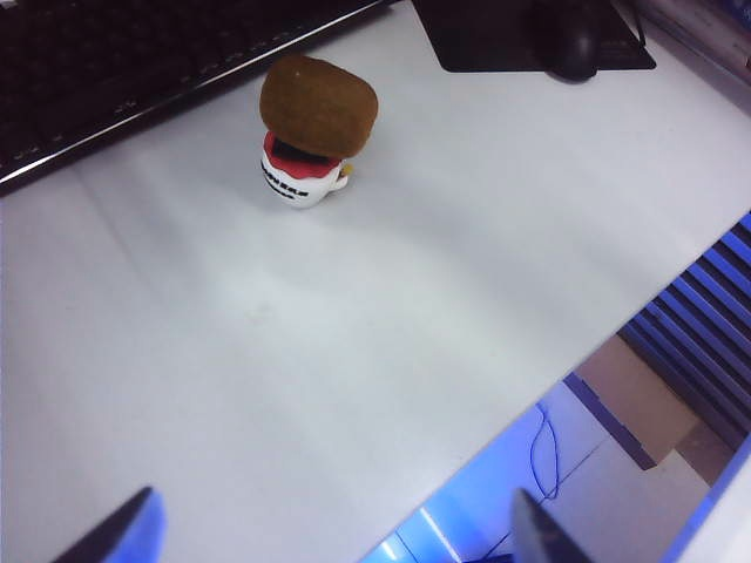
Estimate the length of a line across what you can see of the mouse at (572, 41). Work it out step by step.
Physical size ~ 6.5 cm
Edges: (532, 41), (600, 41)
Size in pixels = 600 - 532 = 68 px
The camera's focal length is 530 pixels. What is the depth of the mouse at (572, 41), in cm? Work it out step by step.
Depth = focal length * physical size / size in pixels = 530 * 6.5 / 68 = 50.7 cm
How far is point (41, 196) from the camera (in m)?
0.349
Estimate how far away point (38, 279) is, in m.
0.319
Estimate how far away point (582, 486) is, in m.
1.153
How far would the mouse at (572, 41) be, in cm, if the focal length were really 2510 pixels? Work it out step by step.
Depth = focal length * physical size / size in pixels = 2510 * 6.5 / 68 = 239.9 cm
